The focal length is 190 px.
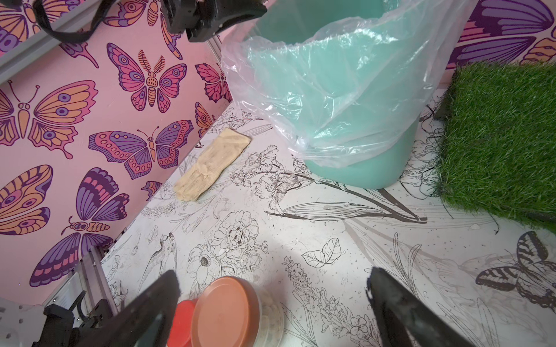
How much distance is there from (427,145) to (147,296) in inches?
17.03

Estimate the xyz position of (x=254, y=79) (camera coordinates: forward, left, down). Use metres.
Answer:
(0.214, 0.021, -0.093)

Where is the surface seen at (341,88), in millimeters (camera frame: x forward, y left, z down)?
(180, -63, -71)

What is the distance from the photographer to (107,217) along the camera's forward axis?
60.8 cm

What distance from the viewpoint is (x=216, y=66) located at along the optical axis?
0.756m

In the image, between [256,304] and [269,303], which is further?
[269,303]

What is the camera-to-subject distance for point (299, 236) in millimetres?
353

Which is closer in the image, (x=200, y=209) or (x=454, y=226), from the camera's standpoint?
(x=454, y=226)

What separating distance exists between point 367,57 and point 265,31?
0.181 m

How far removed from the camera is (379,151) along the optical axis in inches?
9.50

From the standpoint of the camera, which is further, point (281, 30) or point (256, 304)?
point (281, 30)

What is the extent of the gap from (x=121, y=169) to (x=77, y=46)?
309 mm

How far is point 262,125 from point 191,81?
334 mm

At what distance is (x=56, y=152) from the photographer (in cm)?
49.3

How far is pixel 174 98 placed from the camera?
67.0cm

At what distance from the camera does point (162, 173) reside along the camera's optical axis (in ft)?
2.288

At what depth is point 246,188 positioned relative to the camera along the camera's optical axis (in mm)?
472
